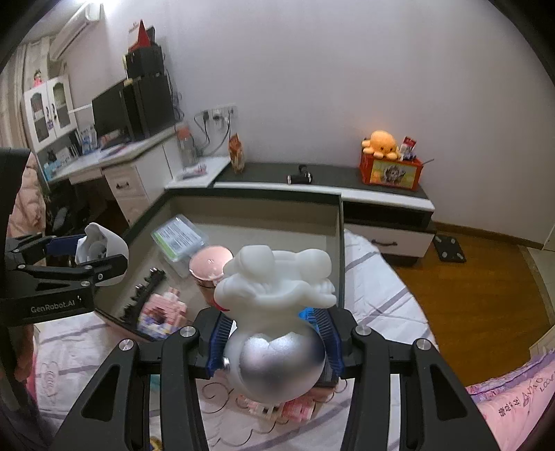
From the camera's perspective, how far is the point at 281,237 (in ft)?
0.98

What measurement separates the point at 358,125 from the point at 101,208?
8.364 ft

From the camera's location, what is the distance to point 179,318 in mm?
186

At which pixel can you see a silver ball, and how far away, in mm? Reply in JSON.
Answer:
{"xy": [274, 312], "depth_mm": 80}

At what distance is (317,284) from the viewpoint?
85 millimetres

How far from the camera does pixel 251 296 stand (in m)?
0.08

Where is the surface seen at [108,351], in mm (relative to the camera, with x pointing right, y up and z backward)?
(-198, -137, -170)

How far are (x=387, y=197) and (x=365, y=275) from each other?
851mm

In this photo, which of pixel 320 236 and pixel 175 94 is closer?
pixel 320 236

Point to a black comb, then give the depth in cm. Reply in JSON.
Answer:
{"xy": [142, 291], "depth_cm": 22.3}

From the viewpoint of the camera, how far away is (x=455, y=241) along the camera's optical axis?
115.6 cm

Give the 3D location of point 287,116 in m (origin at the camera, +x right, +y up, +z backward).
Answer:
(0.079, 0.684, -1.073)

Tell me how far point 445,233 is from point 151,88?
2183 mm

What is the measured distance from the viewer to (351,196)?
36.77 inches

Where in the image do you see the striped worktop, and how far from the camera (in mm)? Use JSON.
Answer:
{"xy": [378, 288], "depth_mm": 221}

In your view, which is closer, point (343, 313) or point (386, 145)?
point (343, 313)

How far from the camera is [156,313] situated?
0.19 m

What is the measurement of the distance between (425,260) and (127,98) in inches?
78.46

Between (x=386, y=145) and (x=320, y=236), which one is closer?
(x=320, y=236)

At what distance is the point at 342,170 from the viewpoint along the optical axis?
1.14 m
